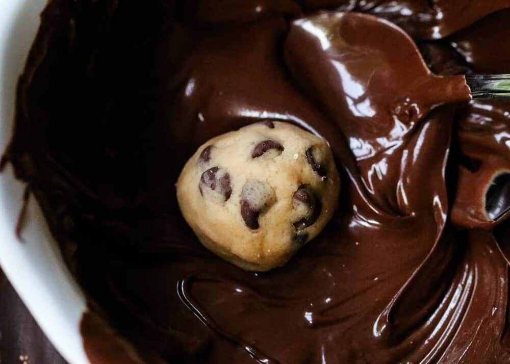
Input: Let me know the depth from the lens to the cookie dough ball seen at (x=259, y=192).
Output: 14 centimetres
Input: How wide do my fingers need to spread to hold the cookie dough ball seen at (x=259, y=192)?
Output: 3 centimetres
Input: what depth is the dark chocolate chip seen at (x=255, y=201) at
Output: 14 centimetres
